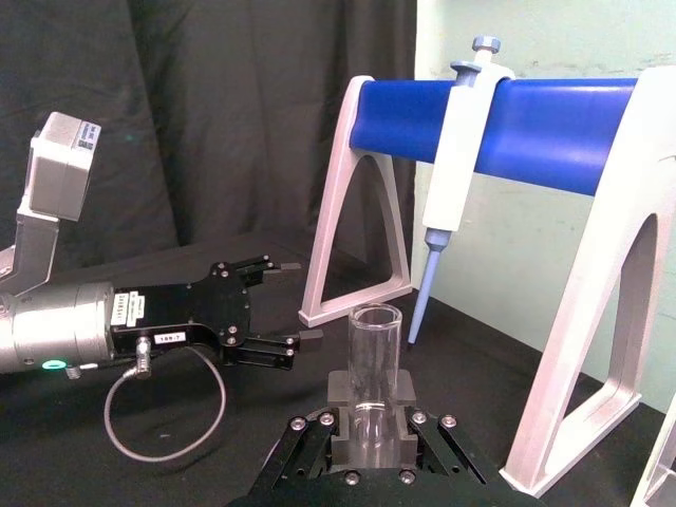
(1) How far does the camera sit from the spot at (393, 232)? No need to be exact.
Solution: It's roughly 54 cm from the lens.
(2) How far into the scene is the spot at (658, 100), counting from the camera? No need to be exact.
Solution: Depth: 22 cm.
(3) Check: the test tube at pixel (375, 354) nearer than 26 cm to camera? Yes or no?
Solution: Yes
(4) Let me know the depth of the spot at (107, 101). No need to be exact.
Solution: 58 cm or so.
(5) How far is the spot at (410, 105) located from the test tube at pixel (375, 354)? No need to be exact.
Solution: Around 29 cm.
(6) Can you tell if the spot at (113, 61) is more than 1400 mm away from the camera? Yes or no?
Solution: No
